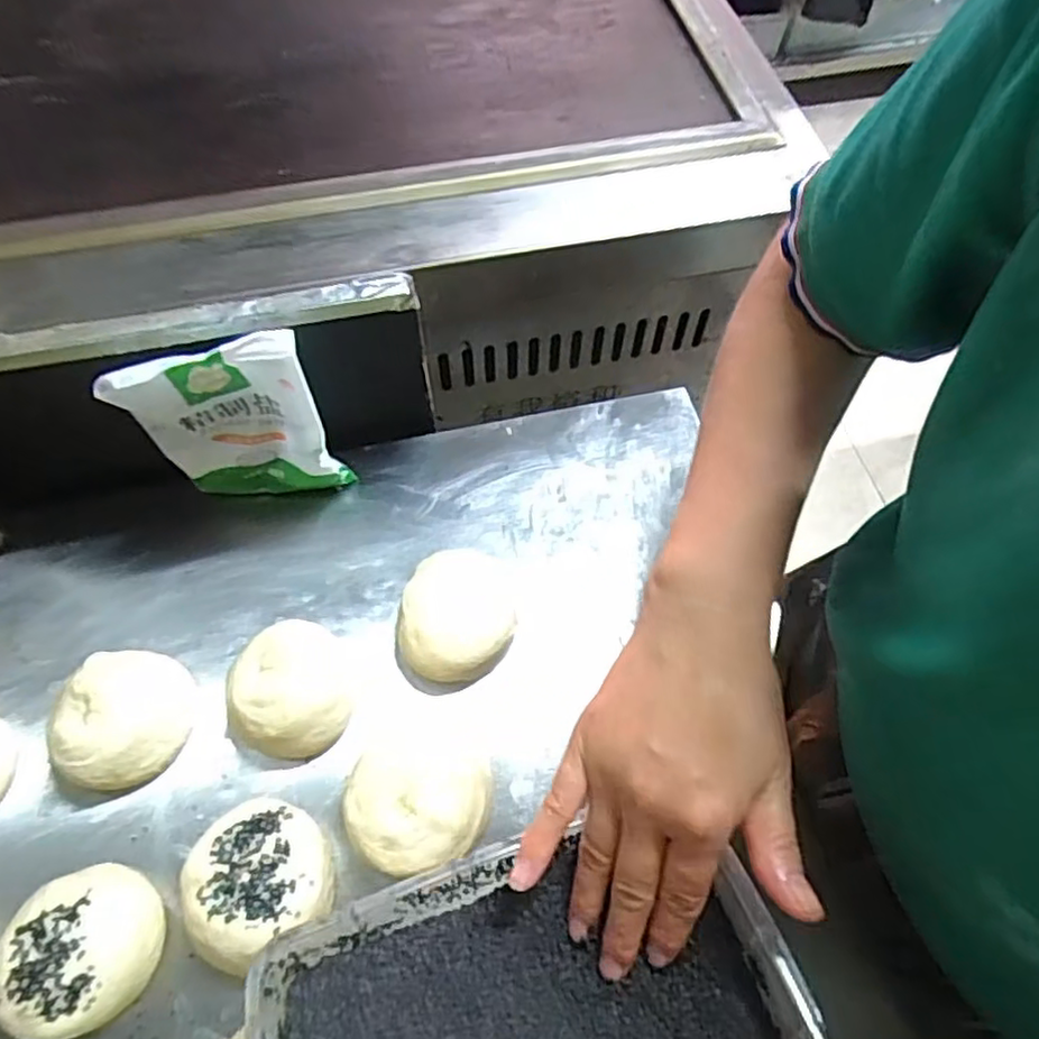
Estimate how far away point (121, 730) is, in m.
0.409
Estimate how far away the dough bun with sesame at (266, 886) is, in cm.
39.5
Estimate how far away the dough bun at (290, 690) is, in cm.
44.0
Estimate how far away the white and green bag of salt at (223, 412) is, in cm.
45.6
